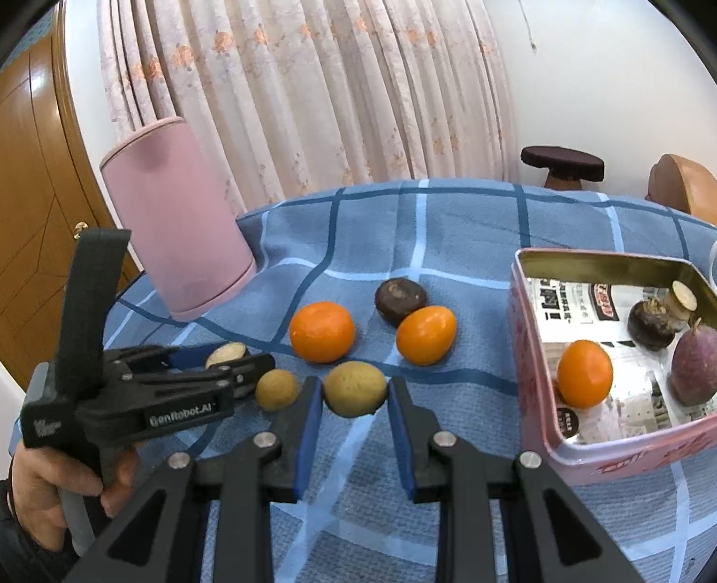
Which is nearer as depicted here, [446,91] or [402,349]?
[402,349]

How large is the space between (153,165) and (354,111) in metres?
1.120

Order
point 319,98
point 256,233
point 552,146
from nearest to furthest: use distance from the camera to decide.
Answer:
1. point 256,233
2. point 319,98
3. point 552,146

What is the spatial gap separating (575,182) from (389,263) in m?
1.948

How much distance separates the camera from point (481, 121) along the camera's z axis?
1635 mm

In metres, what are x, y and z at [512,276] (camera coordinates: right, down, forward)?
(0.107, -0.012, 0.181)

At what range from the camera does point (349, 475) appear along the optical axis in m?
0.128

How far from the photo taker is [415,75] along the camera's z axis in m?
1.176

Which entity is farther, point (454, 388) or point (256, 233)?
point (256, 233)

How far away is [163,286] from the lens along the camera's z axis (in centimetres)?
28.4

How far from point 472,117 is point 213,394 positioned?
6.926ft

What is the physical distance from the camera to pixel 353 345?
0.211m

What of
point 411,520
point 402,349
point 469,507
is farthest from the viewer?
point 402,349

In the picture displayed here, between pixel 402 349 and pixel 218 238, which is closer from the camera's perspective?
pixel 402 349

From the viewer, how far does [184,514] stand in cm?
4.1

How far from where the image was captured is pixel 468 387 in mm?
155

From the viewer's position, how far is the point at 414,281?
0.245 metres

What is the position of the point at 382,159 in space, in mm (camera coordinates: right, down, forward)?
(118, -636, 1282)

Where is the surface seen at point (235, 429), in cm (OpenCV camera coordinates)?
(-8.4, 9.3, 16.7)

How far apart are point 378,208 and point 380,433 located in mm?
237

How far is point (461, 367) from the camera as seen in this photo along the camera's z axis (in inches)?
6.66

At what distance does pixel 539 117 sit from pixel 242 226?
8.143 ft

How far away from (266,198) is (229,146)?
0.825 feet
